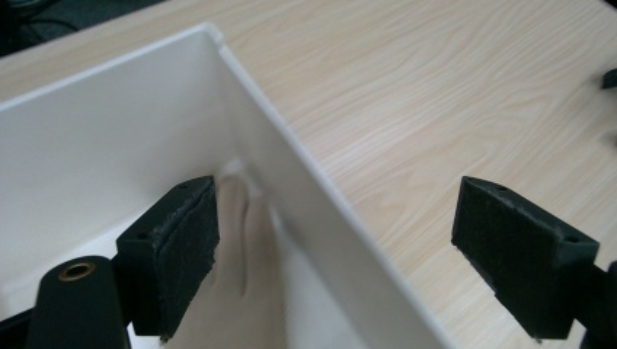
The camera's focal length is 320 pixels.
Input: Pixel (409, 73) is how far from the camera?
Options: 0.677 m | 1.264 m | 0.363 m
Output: 0.363 m
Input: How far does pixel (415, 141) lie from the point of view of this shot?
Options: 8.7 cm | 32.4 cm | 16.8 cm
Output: 32.4 cm
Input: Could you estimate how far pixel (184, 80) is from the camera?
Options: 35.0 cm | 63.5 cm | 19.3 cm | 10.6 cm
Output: 19.3 cm
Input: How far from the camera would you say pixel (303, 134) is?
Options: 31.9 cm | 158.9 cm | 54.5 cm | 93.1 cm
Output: 31.9 cm
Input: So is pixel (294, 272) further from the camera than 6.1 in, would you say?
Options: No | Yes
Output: Yes
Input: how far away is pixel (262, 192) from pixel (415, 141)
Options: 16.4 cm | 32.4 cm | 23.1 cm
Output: 16.4 cm
